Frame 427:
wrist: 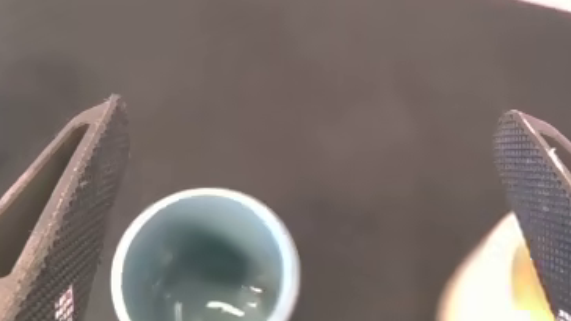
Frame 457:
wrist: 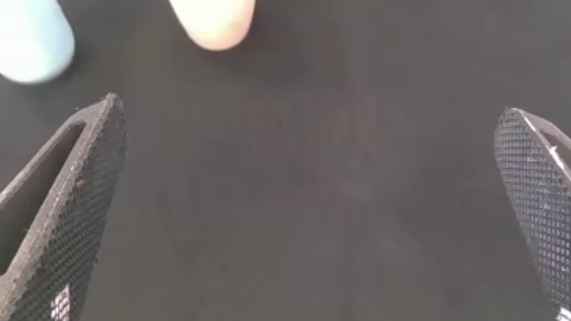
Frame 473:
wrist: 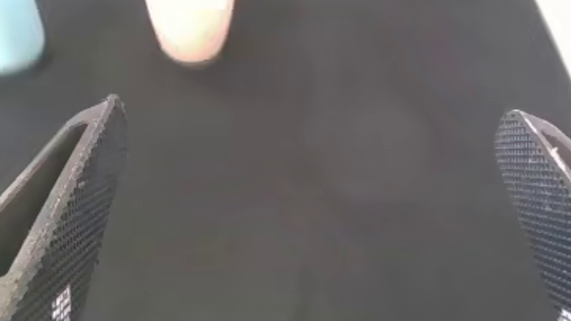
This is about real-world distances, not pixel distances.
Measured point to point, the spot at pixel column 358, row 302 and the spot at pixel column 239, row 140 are 149 millimetres apart.
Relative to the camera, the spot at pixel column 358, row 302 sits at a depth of 321 millimetres.
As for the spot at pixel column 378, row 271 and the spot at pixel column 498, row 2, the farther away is the spot at pixel column 498, row 2.
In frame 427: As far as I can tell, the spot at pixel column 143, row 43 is 374 millimetres from the camera.
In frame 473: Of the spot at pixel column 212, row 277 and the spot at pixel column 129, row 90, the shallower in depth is the spot at pixel column 212, row 277.
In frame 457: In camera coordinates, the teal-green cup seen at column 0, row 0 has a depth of 331 millimetres.
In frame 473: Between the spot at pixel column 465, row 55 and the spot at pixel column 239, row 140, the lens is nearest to the spot at pixel column 239, row 140.
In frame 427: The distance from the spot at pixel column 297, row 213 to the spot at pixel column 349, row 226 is 33 millimetres.
